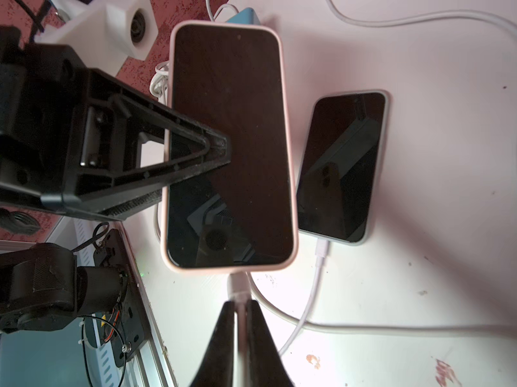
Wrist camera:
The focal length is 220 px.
How far does the phone at (346, 131) extend at its longest, in inches? Leave out the unit.
5.8
